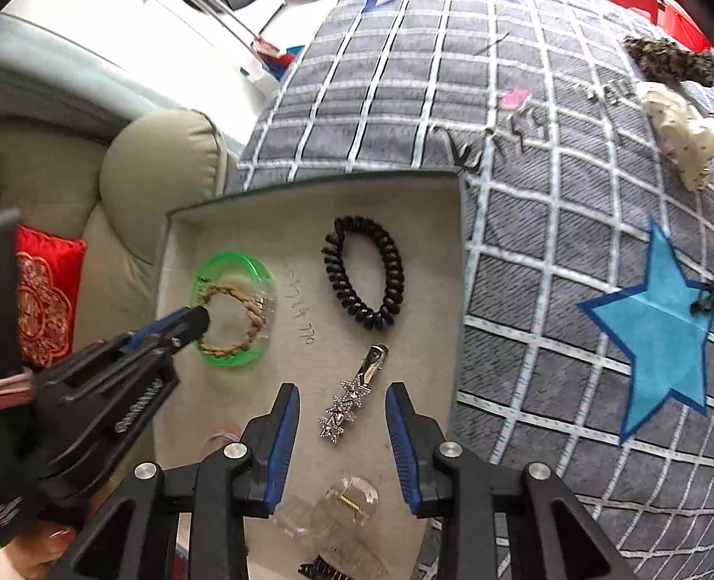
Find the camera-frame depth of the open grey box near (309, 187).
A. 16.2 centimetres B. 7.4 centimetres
A
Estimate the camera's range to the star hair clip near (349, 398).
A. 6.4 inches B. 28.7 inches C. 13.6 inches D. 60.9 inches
A
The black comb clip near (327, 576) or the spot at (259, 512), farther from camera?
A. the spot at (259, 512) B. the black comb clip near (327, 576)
B
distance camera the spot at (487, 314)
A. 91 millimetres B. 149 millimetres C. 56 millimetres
B
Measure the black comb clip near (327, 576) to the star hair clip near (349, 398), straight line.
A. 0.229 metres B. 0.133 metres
B
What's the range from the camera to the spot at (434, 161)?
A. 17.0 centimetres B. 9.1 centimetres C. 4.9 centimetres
A
